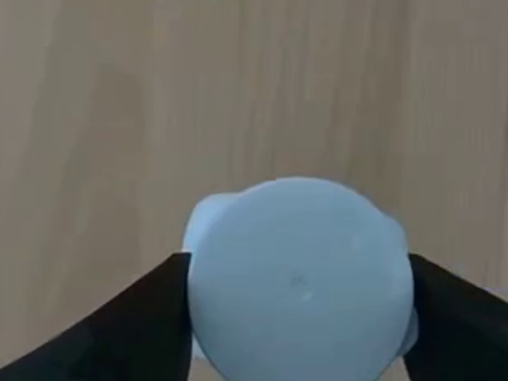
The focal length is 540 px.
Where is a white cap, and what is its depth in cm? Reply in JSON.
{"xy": [299, 263], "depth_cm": 8.9}
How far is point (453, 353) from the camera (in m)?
0.081
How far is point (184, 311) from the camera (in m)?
0.091
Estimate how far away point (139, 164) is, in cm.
18.3
